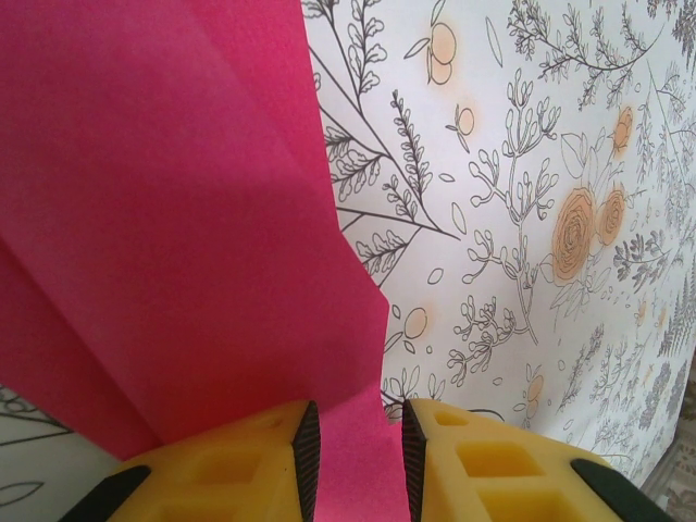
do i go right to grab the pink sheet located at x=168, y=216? no
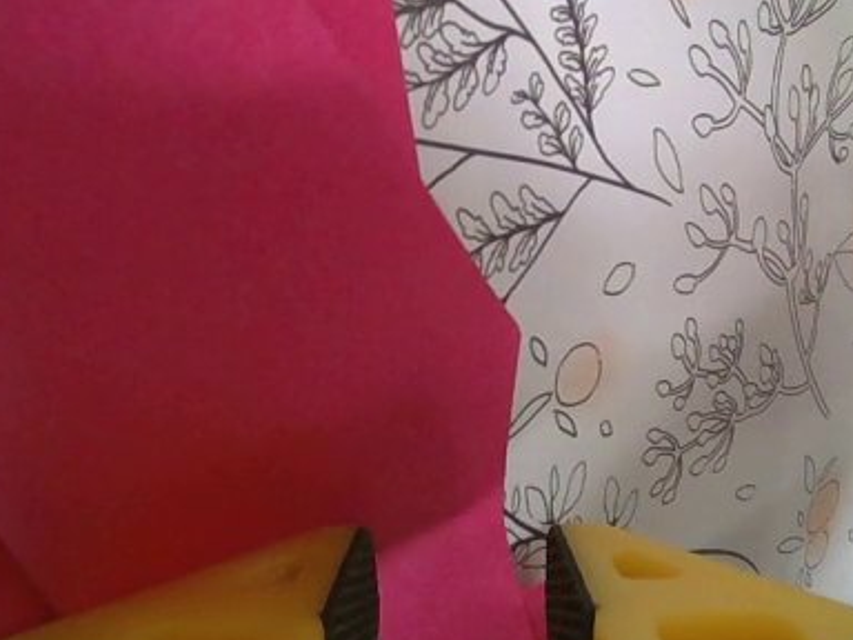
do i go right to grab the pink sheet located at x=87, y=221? no
